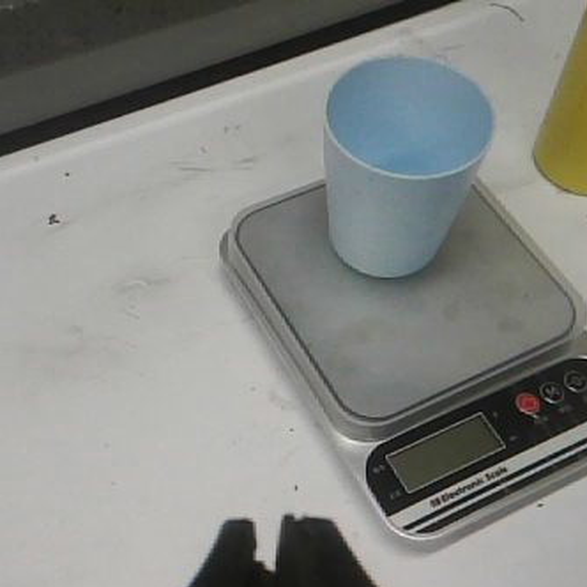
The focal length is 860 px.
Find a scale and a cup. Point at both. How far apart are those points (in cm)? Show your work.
Scale: pixel (460, 384), depth ≈ 40.8 cm
Cup: pixel (409, 122), depth ≈ 41.7 cm
Offset in the image plane ≈ 12.8 cm
Depth offset = 41.7 - 40.8 = 0.9 cm
Total distance = sqrt(offset in the image plane^2 + depth offset^2) = sqrt(12.8^2 + 0.9^2) = 12.8 cm
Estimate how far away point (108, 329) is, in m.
0.460
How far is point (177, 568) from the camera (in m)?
0.392
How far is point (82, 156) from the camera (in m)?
0.525
